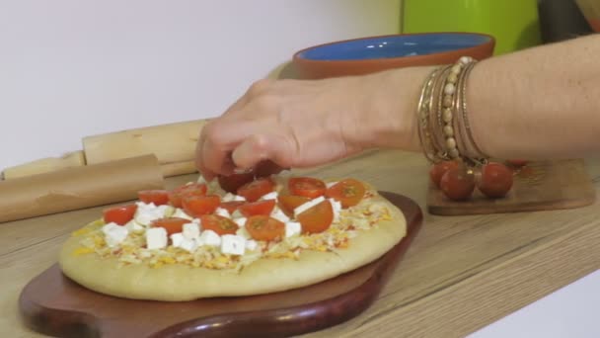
How far would I have to move to get from the wooden rolling pin @ (149, 143) to the blue ceramic bowl @ (390, 52) in a straight line? Roughly 37.9 cm in a straight line.
Let me know the length of the sliced cherry tomato on pizza @ (264, 227). 3.0 cm, roughly.
Which spans more at its longest, the homemade pizza @ (234, 237) or the stacked bangle bracelet @ (447, 116)? The homemade pizza, at its longest.
